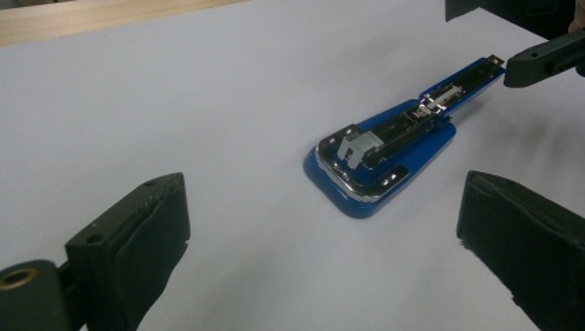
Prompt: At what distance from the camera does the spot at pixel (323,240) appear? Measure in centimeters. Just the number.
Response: 17.2

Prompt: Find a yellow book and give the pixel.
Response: no yellow book in view

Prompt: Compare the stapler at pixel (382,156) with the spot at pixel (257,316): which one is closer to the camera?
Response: spot at pixel (257,316)

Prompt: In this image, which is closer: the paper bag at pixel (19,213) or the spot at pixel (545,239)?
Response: no paper bag in this image

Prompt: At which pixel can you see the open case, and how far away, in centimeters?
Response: not in this picture

